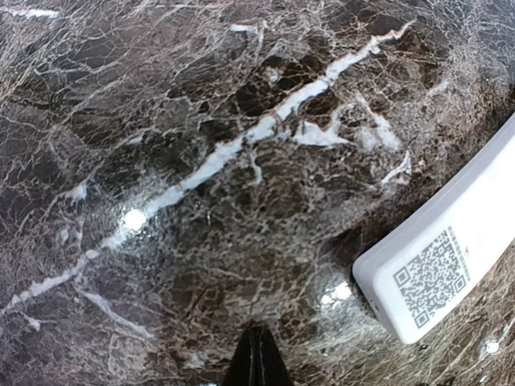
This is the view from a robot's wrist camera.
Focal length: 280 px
[request] Straight-line distance, gripper fingertips to the black QR label at pixel column 435, row 277, in m? Number only.
[reply] 0.067
[request] how far left or right do the fingers have to go to be in line with the remote at pixel column 417, row 273
(in m)
[reply] right by 0.051
[request] In this picture, how far from the camera is the remote at pixel column 417, row 273, in m? Number only.
[reply] 0.076
